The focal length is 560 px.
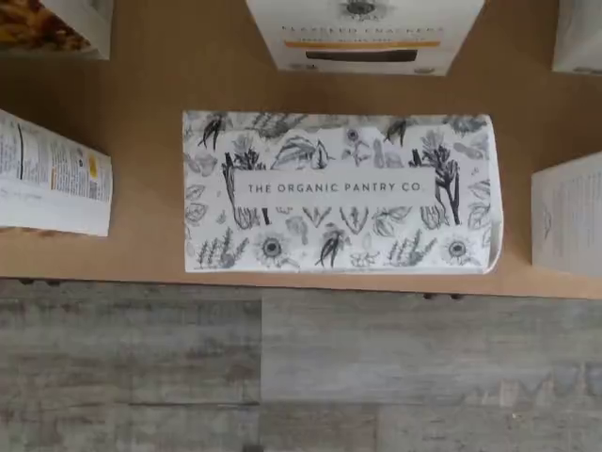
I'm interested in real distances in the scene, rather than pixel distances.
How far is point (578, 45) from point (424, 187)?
0.696 feet

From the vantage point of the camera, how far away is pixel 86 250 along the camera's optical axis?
0.412 m

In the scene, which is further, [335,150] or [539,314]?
[539,314]

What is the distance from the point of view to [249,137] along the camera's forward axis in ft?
0.715

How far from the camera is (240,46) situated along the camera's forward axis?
16.17 inches

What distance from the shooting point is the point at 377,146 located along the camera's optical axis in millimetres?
211

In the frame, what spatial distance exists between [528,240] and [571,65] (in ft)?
0.392

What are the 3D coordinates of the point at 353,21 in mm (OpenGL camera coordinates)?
(24, 114, -304)

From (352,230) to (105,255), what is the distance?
25.6 cm

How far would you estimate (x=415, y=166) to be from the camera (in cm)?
21.0

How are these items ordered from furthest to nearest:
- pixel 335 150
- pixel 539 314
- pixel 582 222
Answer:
pixel 539 314, pixel 582 222, pixel 335 150

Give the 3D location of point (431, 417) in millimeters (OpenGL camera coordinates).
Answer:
(99, -147, -463)

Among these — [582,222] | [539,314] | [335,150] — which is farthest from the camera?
[539,314]

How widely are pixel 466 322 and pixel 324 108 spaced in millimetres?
208

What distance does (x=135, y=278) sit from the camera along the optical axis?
0.411 meters

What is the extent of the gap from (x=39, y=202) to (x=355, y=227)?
0.190 m

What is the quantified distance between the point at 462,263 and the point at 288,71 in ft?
0.787

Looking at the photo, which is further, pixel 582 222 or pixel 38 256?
pixel 38 256

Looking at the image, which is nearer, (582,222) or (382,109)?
(582,222)

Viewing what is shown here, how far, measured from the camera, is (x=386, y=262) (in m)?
0.217

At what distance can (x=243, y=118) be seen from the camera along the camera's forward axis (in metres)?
0.221

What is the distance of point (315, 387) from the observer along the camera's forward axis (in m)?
0.471

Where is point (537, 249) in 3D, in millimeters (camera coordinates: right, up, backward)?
(152, -8, -381)
